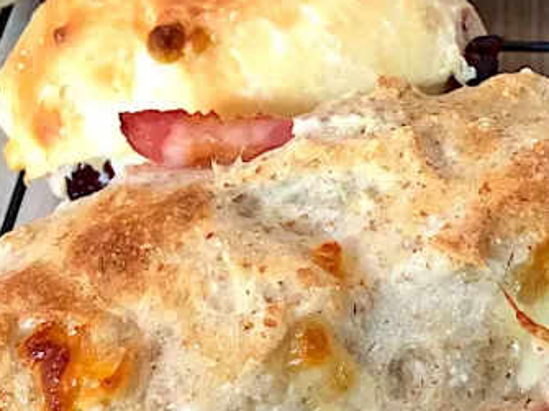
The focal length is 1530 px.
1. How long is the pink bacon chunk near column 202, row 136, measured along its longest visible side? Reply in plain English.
Maybe 0.027 m.
